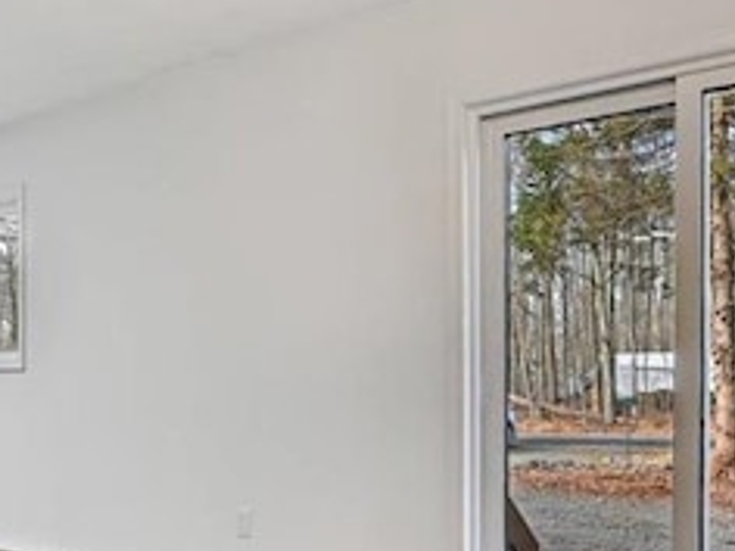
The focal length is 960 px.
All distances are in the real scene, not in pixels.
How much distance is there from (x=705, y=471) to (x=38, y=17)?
2.88 metres

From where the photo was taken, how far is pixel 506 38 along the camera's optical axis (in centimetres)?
340

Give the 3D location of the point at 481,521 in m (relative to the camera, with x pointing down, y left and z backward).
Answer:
(0.87, -0.40, -3.33)

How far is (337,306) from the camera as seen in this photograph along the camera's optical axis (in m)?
3.69

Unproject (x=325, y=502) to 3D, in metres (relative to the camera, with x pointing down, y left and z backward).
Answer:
(0.88, 0.17, -3.64)

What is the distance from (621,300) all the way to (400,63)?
3.88ft

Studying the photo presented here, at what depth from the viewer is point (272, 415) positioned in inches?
150

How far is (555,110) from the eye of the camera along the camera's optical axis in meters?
3.37

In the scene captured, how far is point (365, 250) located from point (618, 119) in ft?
3.23

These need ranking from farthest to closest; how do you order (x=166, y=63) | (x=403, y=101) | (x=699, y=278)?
1. (x=166, y=63)
2. (x=403, y=101)
3. (x=699, y=278)

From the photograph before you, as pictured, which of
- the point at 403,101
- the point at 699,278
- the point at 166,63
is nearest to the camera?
the point at 699,278

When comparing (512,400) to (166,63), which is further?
(166,63)

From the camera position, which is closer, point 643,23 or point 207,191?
point 643,23

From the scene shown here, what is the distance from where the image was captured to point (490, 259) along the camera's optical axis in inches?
135

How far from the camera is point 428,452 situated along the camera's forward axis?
11.1 feet

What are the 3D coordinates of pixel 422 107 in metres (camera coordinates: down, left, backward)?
(-0.59, -0.19, -3.55)

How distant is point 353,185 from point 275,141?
45 cm

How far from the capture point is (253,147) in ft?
13.2

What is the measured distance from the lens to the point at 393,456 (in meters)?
3.47

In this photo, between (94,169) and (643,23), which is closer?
(643,23)

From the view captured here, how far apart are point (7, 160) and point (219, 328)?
6.10ft

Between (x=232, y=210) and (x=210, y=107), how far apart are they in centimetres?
48

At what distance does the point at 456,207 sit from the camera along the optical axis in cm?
342
